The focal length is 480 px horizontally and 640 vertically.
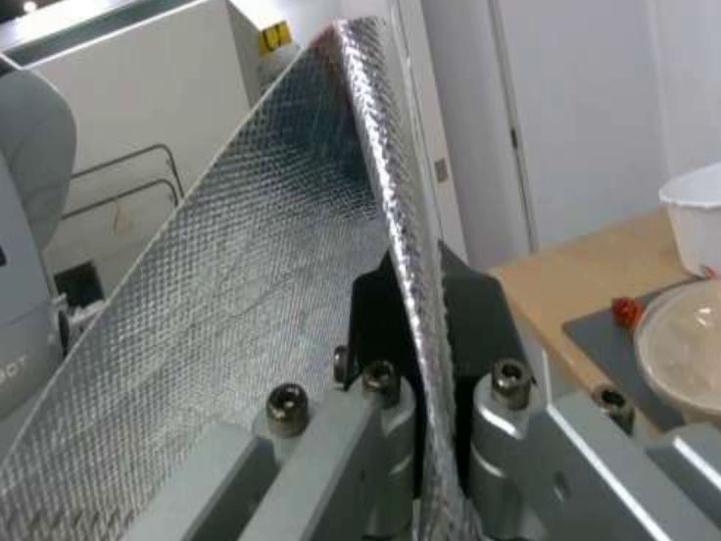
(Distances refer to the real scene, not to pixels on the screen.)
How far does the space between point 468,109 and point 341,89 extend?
1.151 metres

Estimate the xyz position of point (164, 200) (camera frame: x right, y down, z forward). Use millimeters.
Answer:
(-1150, -307, 2795)

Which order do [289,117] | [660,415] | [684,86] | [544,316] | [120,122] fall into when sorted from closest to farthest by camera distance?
[289,117] < [660,415] < [544,316] < [684,86] < [120,122]

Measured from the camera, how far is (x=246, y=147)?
154 mm

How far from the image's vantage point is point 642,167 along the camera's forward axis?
126.2 centimetres

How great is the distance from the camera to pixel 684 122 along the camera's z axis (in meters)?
1.169

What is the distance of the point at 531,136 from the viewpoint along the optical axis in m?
1.242

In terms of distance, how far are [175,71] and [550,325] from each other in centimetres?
267.5

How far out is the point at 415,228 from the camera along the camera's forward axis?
10.6 cm

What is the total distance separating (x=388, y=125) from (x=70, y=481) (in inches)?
5.06

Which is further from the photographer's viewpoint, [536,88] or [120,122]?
[120,122]

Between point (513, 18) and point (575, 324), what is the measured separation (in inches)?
30.43

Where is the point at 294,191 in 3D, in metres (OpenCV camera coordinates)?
(-0.023, -0.020, 0.162)

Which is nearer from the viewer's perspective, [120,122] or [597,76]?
[597,76]

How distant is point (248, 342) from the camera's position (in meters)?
0.169

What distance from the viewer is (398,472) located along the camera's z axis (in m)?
0.095

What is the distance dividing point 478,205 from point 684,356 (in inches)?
35.20

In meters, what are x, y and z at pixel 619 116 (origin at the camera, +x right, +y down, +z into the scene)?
(0.696, -0.311, 1.237)

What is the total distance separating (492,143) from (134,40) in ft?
7.771

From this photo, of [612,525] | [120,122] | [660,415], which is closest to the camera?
[612,525]

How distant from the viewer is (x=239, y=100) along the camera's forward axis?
280.7 cm

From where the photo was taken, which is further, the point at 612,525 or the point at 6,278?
the point at 6,278

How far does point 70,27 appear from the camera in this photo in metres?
4.045
